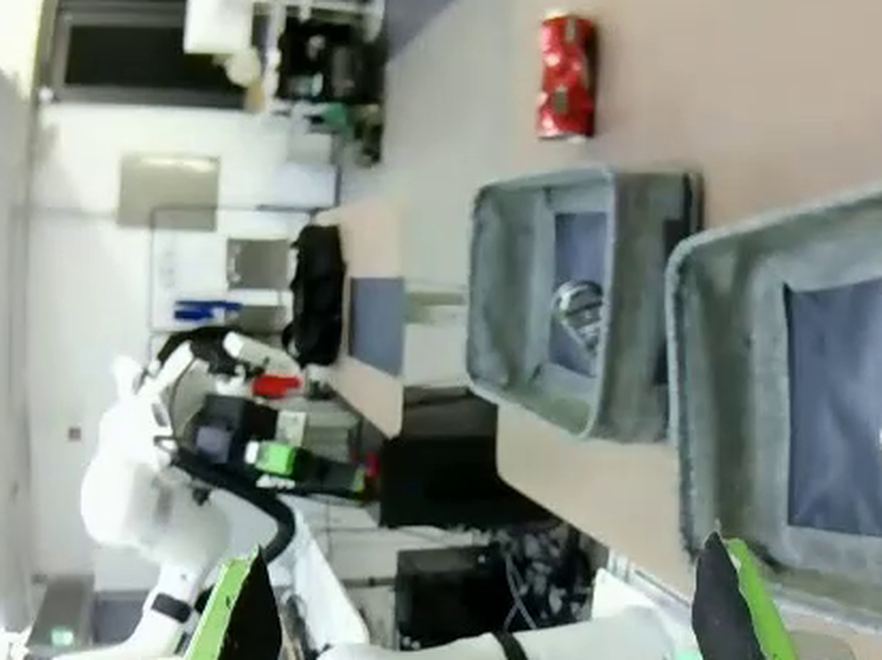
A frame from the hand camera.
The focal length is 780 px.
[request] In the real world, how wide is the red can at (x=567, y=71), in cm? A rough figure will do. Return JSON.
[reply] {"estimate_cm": 6}
